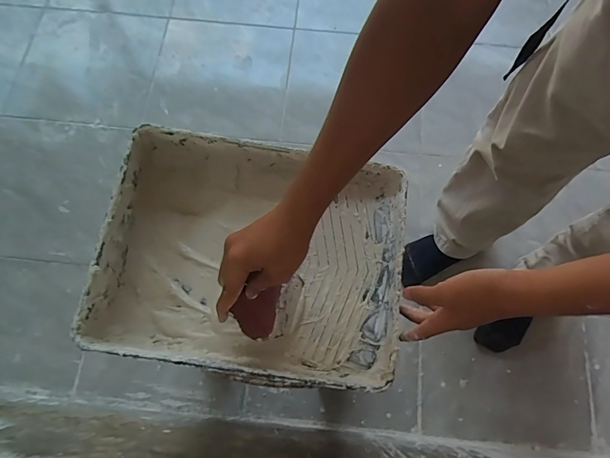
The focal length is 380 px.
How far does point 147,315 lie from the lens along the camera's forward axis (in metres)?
0.48

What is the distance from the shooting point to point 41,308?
2.963 ft

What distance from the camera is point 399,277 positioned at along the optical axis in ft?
1.49

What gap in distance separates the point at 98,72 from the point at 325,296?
1.07 metres

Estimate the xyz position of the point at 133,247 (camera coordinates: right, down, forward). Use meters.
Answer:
(-0.225, 0.024, 0.495)

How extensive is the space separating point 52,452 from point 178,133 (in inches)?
18.25

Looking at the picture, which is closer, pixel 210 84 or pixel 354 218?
pixel 354 218

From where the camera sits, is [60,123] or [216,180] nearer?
[216,180]

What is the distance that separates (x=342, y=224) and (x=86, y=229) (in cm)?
76.1

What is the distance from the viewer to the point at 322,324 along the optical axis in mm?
461

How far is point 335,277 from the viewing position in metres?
0.48

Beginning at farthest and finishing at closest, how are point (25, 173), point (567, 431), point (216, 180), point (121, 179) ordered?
point (25, 173), point (567, 431), point (216, 180), point (121, 179)

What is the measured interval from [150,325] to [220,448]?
278 millimetres

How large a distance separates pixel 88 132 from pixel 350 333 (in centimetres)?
95.3

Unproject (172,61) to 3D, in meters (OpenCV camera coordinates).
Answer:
(-0.394, -0.496, 1.121)

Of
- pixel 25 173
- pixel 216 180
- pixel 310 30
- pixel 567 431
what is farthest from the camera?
pixel 310 30

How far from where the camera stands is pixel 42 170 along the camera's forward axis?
100.9 cm

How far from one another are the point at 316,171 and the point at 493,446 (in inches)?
31.94

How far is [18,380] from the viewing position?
2.789 ft

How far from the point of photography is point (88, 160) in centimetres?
102.1

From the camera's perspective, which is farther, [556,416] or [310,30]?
[310,30]

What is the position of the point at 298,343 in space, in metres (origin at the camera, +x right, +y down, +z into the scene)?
(-0.007, 0.138, 0.455)

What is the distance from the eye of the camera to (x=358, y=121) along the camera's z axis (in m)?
0.34
